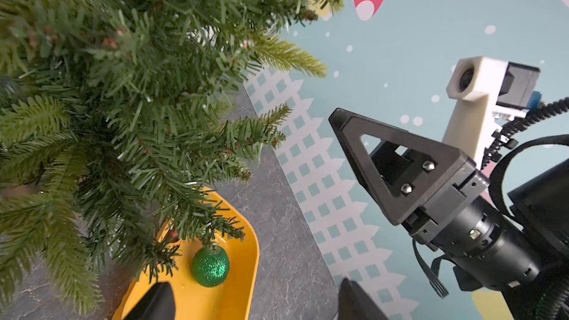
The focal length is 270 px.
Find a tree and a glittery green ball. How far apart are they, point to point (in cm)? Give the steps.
Tree: pixel (65, 79), depth ≈ 18.2 cm
Glittery green ball: pixel (211, 262), depth ≈ 40.4 cm
Difference across the image ≈ 19.8 cm
Depth difference = 40.4 - 18.2 = 22.2 cm
Distance = √(difference across the image² + depth difference²) = √(19.8² + 22.2²) = 29.7 cm
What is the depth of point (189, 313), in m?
0.393
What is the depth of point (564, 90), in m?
0.483
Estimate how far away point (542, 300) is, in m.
0.217
